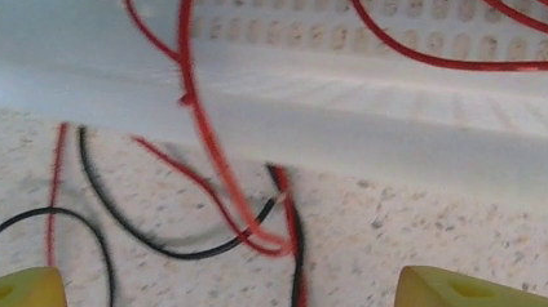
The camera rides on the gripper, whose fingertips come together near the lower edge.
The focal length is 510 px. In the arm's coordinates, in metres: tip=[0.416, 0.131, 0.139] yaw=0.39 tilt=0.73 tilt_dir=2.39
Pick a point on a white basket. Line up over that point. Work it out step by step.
White basket: at (323, 127)
Where the gripper would land: (336, 243)
Offset right in the image ~ 0.016 m (measured parallel to the ground, though from here the point appears left of the landing spot)
Offset up in the image ~ 0.033 m
Image right, in the arm's axes = (cos(yaw), sin(yaw)) = (cos(0.39), sin(0.39)) = (0.925, 0.380)
Image up, in the arm's axes = (-sin(yaw), cos(yaw)) = (-0.380, 0.925)
Move = offset right * image right + offset up * image up = 0.016 * (0.925, 0.380) + 0.033 * (-0.380, 0.925) = (0.002, 0.037) m
Target = tip + move = (0.416, 0.131) + (0.002, 0.037) = (0.418, 0.168) m
Distance to move = sqrt(0.002**2 + 0.037**2) = 0.037 m
Lined up already (within 0.02 m)? 0.037 >= 0.02, so no
